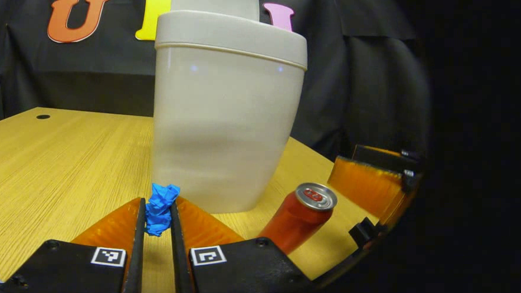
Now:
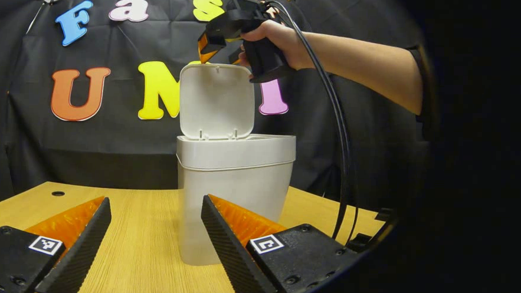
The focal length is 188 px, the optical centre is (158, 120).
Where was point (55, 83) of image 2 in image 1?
[53, 10]
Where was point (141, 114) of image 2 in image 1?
[138, 35]
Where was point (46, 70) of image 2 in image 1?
[46, 1]
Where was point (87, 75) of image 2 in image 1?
[86, 1]
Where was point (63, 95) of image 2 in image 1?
[60, 19]
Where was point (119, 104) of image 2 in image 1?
[117, 26]
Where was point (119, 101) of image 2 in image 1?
[117, 23]
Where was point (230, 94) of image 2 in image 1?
[232, 7]
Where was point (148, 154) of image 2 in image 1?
[142, 78]
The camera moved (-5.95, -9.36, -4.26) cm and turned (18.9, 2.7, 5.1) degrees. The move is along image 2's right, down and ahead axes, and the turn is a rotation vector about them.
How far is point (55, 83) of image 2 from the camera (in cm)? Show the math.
In image 1: (53, 10)
Lens distortion: too large to triangulate
Depth by eye ≈ 80.2 cm
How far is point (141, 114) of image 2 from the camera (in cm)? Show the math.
In image 1: (138, 35)
Lens distortion: too large to triangulate
Depth by eye ≈ 79.1 cm
